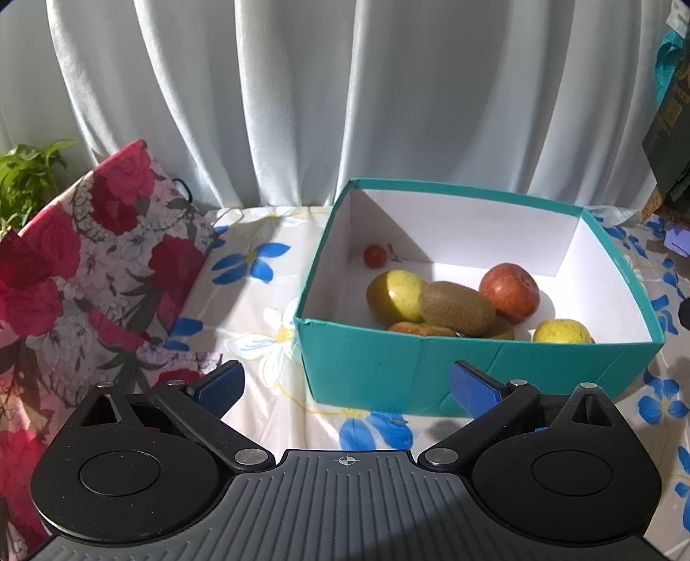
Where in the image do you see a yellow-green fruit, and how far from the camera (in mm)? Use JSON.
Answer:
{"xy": [395, 294], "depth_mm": 285}

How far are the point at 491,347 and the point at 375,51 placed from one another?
37.3 centimetres

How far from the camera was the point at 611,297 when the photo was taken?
0.244 m

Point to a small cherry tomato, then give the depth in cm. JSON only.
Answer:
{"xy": [374, 256], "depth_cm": 38.3}

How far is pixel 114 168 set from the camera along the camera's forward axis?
29.1 centimetres

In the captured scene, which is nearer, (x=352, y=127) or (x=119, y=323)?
(x=119, y=323)

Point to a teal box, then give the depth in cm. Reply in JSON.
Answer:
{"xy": [388, 371], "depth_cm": 20.9}

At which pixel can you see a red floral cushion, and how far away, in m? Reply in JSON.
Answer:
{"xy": [86, 268], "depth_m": 0.254}

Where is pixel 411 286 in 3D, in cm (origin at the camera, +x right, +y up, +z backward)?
(5.9, -0.1, -28.5)

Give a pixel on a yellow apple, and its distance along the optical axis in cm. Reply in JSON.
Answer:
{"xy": [561, 331], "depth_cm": 23.9}

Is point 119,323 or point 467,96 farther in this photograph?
point 467,96

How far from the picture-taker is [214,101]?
40.1 cm

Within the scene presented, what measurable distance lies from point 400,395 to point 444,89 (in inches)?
16.15

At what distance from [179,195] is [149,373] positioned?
24.6 cm

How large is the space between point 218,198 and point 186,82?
0.206 m

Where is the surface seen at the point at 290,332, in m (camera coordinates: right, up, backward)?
(-0.054, -0.046, -0.314)

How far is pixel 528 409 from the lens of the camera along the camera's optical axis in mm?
78

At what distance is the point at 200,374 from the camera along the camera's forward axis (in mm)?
284

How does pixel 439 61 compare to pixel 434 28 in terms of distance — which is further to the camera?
pixel 439 61

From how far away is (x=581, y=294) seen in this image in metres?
0.306

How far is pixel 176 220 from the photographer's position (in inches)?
14.86

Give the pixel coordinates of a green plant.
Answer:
(26, 177)

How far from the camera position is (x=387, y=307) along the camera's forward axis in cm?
29.0
